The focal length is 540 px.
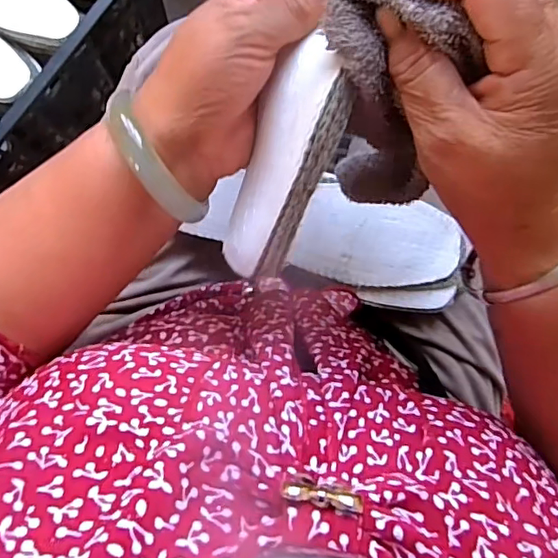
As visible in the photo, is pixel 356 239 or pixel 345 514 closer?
pixel 345 514

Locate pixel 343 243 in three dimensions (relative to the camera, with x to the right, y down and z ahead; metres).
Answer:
(0.047, -0.028, 0.394)

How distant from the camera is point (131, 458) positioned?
216mm

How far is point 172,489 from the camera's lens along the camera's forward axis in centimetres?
20.3

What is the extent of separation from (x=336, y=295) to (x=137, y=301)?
0.466 feet

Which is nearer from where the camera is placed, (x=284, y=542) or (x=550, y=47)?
(x=550, y=47)

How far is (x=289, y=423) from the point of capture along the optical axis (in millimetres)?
243

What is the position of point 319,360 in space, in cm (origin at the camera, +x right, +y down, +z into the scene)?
(2.0, 3.9, 28.8)

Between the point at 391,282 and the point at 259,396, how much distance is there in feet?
0.56

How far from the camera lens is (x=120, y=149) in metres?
0.24

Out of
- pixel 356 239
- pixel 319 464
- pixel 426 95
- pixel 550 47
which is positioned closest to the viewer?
pixel 550 47

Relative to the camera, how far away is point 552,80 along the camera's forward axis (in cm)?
17.6

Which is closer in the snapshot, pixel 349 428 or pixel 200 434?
pixel 200 434

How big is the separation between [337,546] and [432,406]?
3.98 inches

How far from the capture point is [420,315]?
41.7 cm

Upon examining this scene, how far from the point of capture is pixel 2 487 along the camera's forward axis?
0.20m

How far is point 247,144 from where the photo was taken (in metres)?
0.26

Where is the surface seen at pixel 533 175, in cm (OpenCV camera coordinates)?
(9.2, -3.8, 19.5)

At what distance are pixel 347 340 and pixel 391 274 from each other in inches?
3.74

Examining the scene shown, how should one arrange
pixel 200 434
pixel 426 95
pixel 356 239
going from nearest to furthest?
pixel 426 95
pixel 200 434
pixel 356 239

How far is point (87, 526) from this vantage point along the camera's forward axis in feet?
0.63

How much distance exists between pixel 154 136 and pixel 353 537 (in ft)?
0.57
